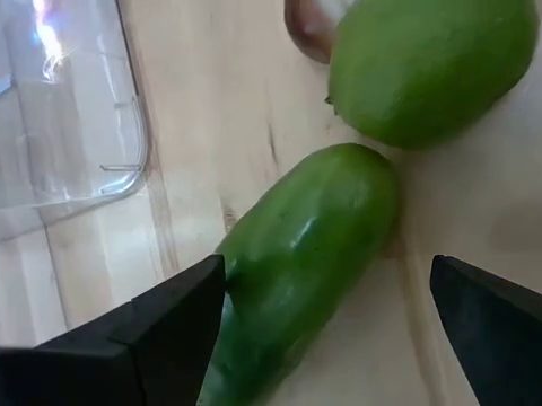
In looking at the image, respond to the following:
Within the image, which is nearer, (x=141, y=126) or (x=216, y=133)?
(x=216, y=133)

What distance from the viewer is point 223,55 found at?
0.510ft

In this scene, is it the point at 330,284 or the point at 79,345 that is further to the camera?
the point at 330,284

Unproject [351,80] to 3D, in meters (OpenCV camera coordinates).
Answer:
(0.021, -0.031, 0.092)

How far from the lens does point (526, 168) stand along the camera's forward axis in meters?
0.102

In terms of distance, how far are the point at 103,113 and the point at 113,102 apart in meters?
0.010

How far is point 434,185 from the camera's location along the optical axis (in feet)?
0.379

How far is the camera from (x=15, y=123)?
243 millimetres

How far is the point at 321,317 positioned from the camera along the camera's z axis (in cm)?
11.1

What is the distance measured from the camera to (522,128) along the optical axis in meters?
0.101

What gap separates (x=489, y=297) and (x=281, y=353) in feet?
0.205

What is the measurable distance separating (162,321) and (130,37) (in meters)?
0.161

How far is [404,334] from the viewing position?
124mm

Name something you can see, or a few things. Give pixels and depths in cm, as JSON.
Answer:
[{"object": "green cucumber", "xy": [299, 265], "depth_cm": 10.6}]

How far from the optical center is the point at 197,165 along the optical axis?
168 mm

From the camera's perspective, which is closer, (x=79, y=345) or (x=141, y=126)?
(x=79, y=345)

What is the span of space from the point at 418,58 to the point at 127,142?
15.3 cm

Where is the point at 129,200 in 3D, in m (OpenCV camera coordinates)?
(-0.072, -0.001, 0.193)
